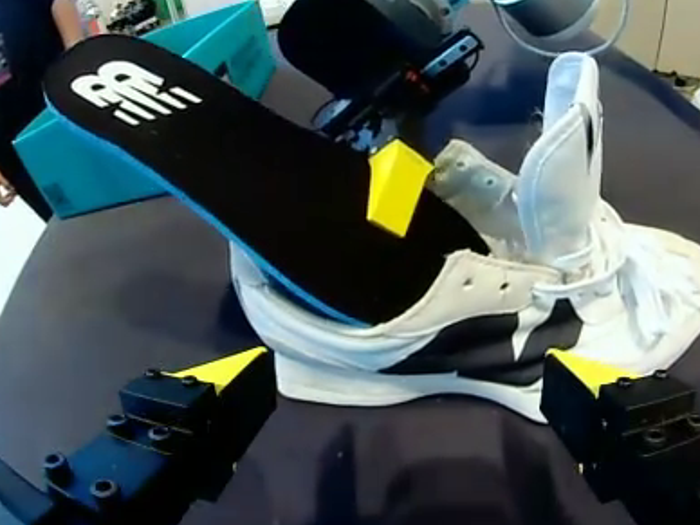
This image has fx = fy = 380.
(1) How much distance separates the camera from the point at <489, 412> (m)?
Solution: 0.198 meters
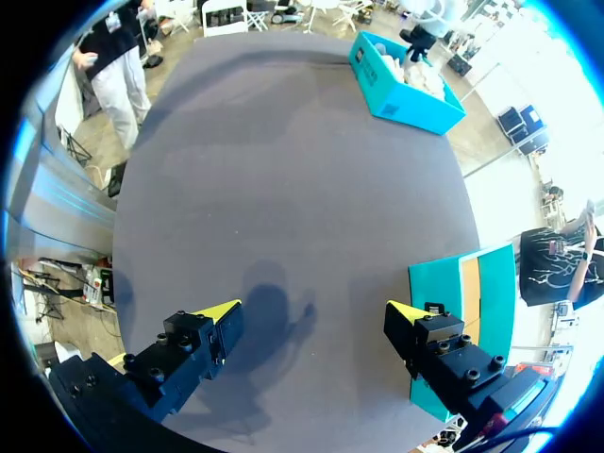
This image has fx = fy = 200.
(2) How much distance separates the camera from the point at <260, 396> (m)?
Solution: 0.271 meters
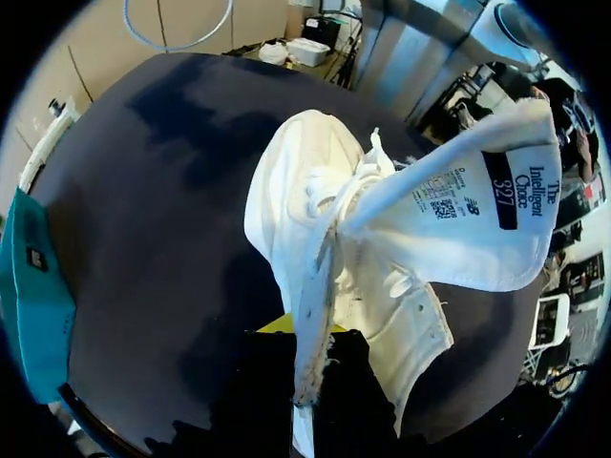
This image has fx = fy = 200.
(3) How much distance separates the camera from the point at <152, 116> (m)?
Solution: 0.271 meters
